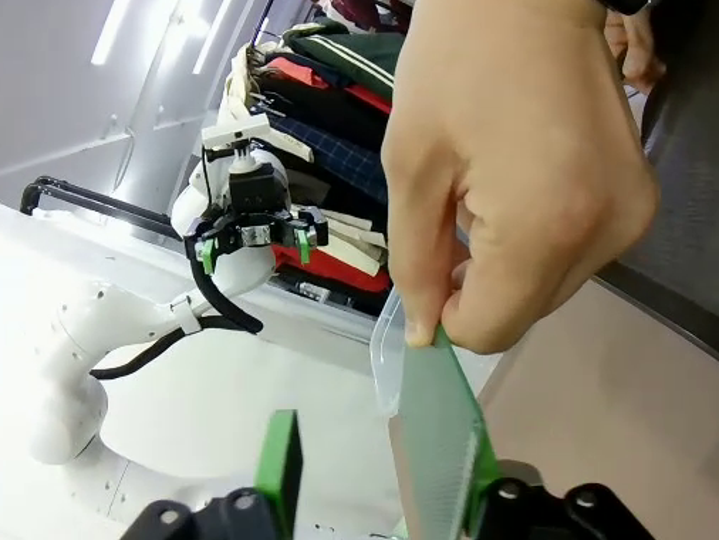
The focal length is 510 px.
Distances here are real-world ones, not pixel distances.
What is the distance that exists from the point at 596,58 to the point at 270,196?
456 mm

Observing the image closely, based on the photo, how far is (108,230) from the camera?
2022 millimetres

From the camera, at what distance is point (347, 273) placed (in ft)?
6.669

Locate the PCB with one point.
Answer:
[438,435]

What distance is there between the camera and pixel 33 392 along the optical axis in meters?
0.709

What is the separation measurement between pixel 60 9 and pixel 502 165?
2780mm

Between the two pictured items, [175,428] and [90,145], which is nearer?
[175,428]

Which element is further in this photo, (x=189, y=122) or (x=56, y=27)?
(x=189, y=122)

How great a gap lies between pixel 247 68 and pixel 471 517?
1.806m

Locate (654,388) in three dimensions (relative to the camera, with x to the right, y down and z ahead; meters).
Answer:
(0.223, 0.088, 0.337)

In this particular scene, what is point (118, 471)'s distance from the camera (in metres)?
0.715

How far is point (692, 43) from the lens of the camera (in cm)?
30.5

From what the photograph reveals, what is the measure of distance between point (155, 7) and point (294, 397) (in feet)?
10.003

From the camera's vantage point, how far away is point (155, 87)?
3996 mm

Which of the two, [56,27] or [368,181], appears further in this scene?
[56,27]

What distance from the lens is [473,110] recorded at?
0.156 m

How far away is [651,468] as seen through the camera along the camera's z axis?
1.006 ft

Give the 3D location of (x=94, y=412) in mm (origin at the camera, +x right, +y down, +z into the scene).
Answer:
(-422, 223, 720)
